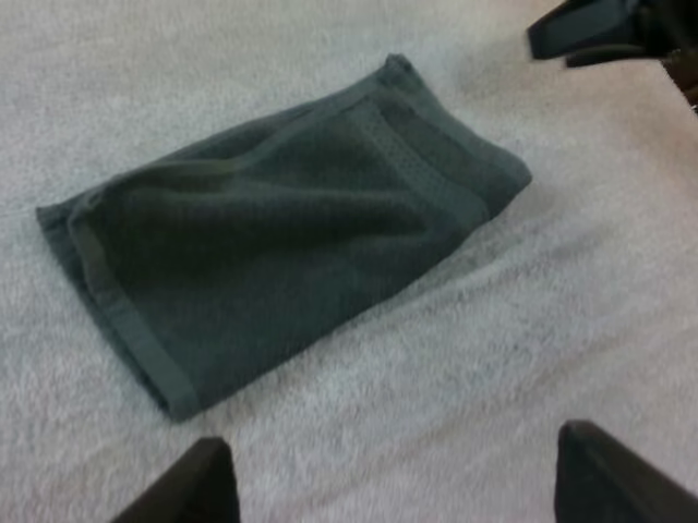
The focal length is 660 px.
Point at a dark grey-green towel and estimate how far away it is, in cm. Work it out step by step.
Position in the image: (219, 256)
Opposite edges: (238, 126), (353, 315)
Apparent size = sqrt((353 - 238)^2 + (315 - 126)^2) = 221 px
Real size: about 12.7 cm
Distance from the camera = focal length * real size / apparent size = 660 * 12.7 / 221 = 37.9 cm
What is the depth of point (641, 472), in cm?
8.0
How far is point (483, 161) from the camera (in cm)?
43.9
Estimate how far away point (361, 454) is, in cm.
33.8
